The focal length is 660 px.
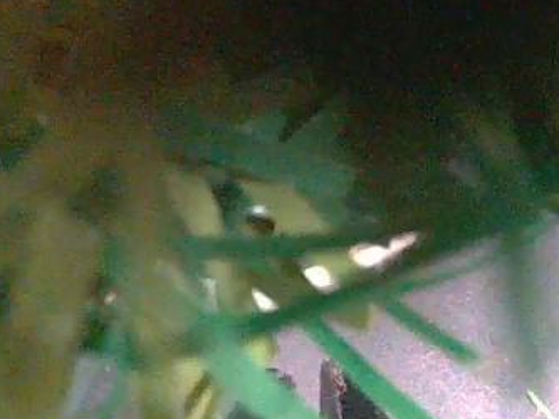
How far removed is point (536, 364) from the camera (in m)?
0.225

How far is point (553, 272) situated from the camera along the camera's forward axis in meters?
0.243

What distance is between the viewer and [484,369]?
0.219 metres

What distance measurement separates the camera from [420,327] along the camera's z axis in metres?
0.220

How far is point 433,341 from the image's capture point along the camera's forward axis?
0.717 feet

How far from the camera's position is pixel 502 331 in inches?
8.93

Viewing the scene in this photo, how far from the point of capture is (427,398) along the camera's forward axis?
0.210m

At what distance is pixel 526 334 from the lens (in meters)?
0.229
